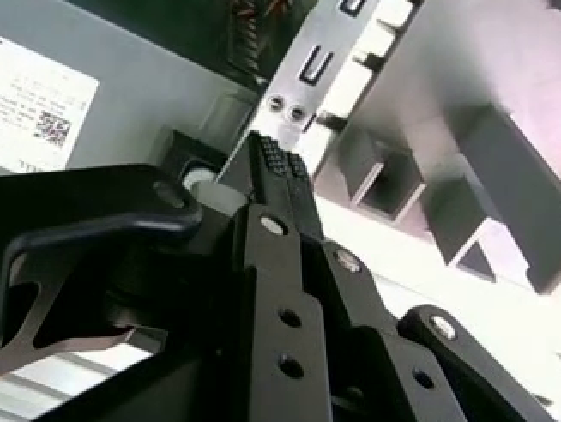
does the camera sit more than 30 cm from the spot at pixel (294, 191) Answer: No
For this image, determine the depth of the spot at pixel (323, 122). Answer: 39.1 cm
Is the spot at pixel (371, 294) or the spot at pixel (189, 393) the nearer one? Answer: The spot at pixel (189, 393)
